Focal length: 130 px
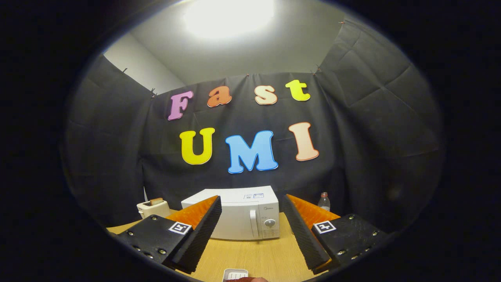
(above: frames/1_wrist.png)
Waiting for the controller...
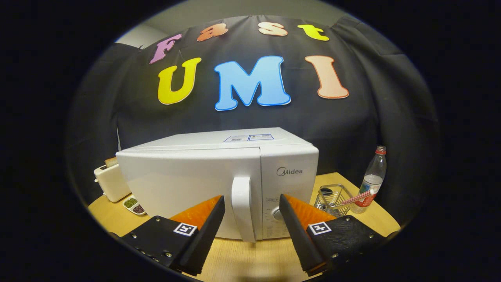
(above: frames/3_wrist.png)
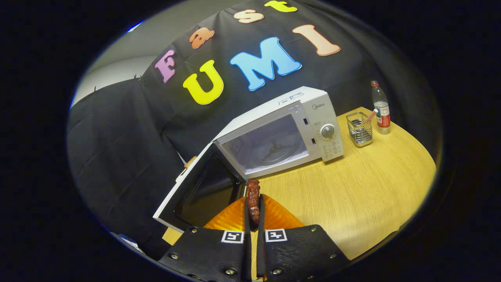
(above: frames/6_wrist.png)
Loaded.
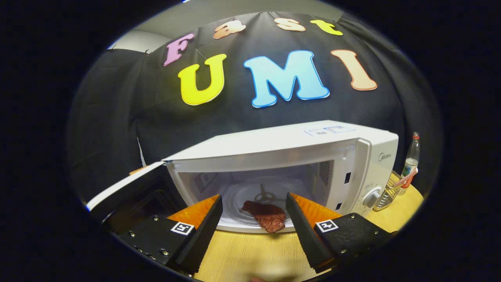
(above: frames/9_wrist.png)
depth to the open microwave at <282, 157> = 0.150 m.
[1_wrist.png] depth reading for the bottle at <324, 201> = 0.445 m.
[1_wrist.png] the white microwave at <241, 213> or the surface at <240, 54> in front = The white microwave at <241, 213>.
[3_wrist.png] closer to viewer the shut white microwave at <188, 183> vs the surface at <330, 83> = The shut white microwave at <188, 183>.
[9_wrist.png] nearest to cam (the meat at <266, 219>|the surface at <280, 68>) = The meat at <266, 219>.
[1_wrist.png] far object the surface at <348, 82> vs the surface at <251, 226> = The surface at <348, 82>.
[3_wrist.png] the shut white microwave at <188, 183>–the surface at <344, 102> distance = 0.639 m.
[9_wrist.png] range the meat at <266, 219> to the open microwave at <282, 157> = 0.174 m.
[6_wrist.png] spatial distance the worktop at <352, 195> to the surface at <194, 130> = 1.003 m.
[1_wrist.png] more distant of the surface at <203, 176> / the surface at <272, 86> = The surface at <272, 86>.
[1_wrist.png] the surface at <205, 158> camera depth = 0.898 m.
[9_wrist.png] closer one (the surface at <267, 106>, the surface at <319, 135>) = The surface at <319, 135>.
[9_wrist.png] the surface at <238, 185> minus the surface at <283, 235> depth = 0.189 m.
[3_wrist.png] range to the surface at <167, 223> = 0.061 m.
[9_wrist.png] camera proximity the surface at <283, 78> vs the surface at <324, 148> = The surface at <324, 148>.
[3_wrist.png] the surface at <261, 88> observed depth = 0.510 m.
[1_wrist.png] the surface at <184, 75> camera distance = 2.083 m.
